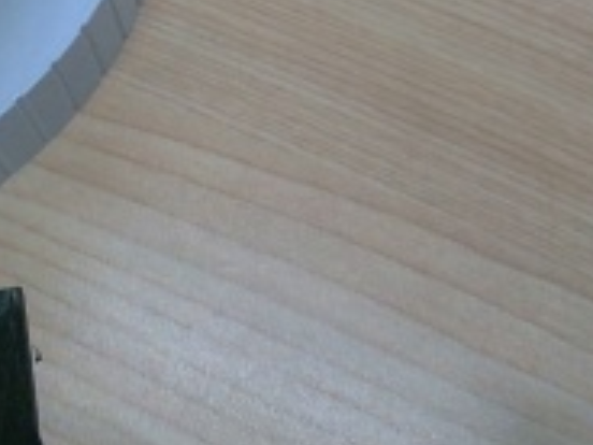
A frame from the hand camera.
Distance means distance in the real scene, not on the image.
As the crow flies, the spot at pixel (x=75, y=217) to the spot at pixel (x=317, y=172) is 4.9 cm.
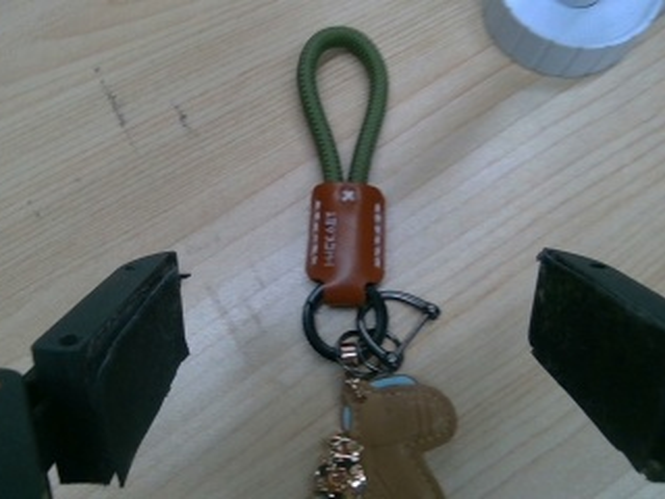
As the crow flies, the spot at pixel (x=61, y=275) to the spot at pixel (x=50, y=412) is 10.4 cm.
